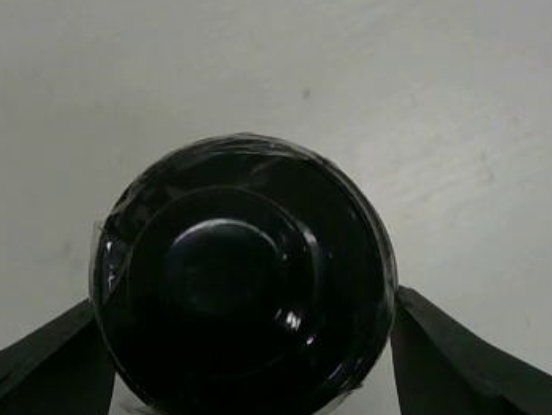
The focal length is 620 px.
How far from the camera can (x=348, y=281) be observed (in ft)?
0.370

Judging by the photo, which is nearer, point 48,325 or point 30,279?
point 48,325

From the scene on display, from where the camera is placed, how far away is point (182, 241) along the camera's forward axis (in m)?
0.111

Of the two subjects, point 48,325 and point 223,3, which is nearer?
point 48,325

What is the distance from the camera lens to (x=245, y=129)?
0.768ft

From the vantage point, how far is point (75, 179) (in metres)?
0.233

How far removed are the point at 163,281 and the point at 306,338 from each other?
0.027 metres

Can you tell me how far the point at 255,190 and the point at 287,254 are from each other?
0.043 ft

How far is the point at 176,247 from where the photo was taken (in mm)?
111

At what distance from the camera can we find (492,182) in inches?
8.98

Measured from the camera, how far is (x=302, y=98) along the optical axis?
235mm

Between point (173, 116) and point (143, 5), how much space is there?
0.153 feet

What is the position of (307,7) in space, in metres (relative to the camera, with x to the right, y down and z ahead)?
(0.012, -0.077, 0.241)

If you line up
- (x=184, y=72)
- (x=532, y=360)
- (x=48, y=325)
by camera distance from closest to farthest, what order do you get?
(x=48, y=325) → (x=532, y=360) → (x=184, y=72)

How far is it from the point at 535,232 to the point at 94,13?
18.6cm

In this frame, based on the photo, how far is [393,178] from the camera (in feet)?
0.753

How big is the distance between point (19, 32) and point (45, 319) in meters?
0.111

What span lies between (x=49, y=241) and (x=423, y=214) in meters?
0.138

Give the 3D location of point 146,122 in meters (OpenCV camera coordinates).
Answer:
(-0.049, -0.032, 0.235)

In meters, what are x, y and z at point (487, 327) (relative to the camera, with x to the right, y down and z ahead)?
(0.075, 0.043, 0.220)

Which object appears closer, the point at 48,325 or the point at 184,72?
the point at 48,325

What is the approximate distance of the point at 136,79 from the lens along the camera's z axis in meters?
0.238

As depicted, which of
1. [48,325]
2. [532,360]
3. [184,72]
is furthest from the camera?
[184,72]
